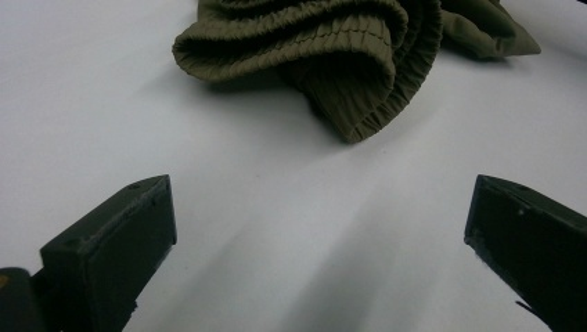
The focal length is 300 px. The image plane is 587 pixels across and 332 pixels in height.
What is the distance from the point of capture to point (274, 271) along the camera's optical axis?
0.12m

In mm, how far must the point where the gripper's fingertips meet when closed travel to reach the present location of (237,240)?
44

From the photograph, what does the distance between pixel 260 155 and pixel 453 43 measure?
0.697 feet

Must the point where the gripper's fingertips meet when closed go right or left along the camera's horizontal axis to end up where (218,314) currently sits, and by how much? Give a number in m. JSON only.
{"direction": "left", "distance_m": 0.038}

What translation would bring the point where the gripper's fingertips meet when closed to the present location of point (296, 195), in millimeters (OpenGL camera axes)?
(-8, -7, -33)

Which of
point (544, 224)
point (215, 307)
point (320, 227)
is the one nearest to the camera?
point (544, 224)

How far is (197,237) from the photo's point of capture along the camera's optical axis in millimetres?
127

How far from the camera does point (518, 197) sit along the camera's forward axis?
2.84 inches

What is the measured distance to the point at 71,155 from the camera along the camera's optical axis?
13.7 centimetres

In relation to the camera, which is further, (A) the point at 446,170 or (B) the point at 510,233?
(A) the point at 446,170

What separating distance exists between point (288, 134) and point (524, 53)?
224 millimetres

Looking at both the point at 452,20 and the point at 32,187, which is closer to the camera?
the point at 32,187

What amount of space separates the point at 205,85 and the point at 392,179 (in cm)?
12.0

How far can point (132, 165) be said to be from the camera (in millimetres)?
140

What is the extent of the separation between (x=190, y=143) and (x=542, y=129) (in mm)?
239

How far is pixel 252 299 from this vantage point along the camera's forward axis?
117mm

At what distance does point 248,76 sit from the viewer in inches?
7.43

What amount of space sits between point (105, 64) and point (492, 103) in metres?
0.26

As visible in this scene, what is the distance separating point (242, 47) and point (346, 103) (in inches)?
2.34

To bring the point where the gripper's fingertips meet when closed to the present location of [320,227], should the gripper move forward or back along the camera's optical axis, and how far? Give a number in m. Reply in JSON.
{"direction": "forward", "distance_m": 0.026}

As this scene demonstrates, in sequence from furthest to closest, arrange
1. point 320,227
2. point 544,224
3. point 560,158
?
point 560,158 > point 320,227 > point 544,224

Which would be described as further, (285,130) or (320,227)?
(285,130)

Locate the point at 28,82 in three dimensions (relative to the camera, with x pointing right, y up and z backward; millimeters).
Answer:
(-138, 44, -156)

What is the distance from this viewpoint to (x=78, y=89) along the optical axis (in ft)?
0.52

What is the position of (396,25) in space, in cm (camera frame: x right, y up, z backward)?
(4.7, 6.4, -13.7)

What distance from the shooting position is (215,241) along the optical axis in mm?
127

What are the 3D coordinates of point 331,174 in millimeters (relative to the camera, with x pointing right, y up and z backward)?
(20, -5, -158)
